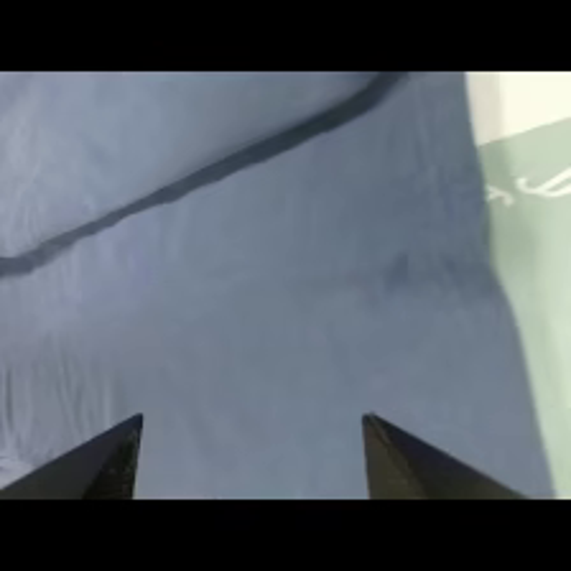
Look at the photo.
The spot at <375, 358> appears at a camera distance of 0.26 m.
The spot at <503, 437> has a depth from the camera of 0.23 m.
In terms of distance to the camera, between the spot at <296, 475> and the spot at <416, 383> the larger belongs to the spot at <296, 475>.
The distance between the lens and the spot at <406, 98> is 0.23 m.
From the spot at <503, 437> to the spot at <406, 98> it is 0.14 m.
